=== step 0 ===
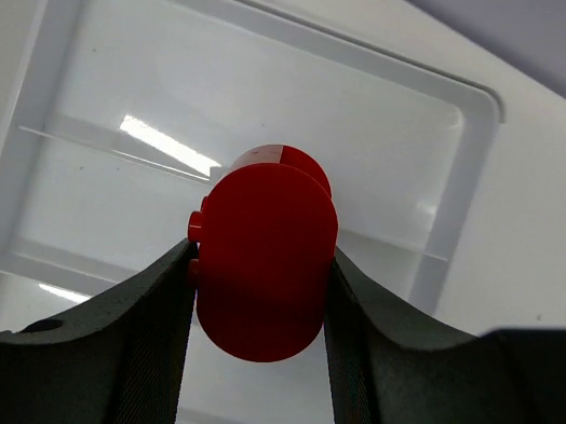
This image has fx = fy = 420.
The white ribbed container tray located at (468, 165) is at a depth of 0.269 meters.
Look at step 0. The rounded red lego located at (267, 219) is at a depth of 0.122 meters.
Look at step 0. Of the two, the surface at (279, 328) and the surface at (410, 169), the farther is the surface at (410, 169).
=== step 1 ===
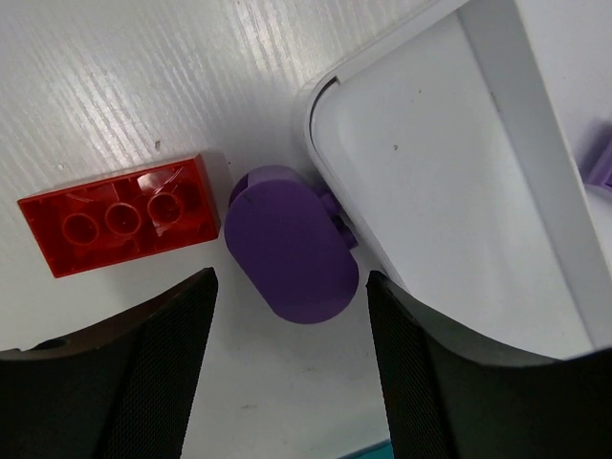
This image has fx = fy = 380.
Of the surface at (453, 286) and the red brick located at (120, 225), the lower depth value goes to the red brick located at (120, 225).
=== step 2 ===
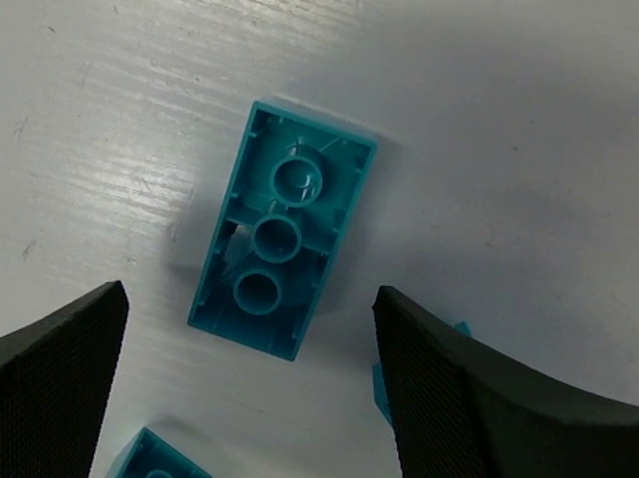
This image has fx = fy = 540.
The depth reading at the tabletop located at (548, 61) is 0.141 meters.
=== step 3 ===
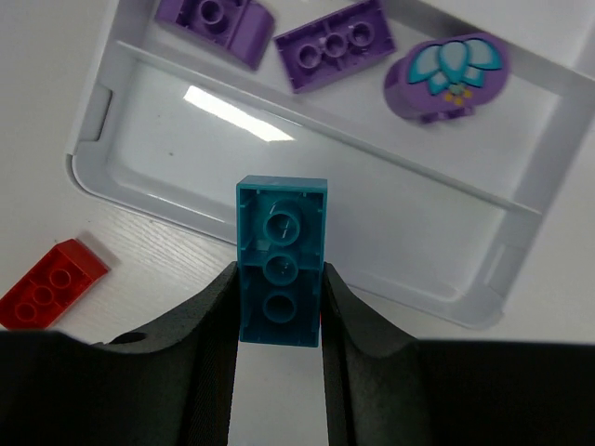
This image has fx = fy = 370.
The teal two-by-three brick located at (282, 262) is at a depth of 0.136 meters.
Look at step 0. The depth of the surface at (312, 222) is 0.122 meters.
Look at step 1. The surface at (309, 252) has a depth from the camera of 0.137 meters.
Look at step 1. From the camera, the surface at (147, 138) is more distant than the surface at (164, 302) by 0.043 meters.
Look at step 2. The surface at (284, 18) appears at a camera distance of 0.141 meters.
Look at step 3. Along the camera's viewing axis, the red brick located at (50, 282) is 0.226 meters out.
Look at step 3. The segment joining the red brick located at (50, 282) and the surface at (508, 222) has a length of 0.299 meters.
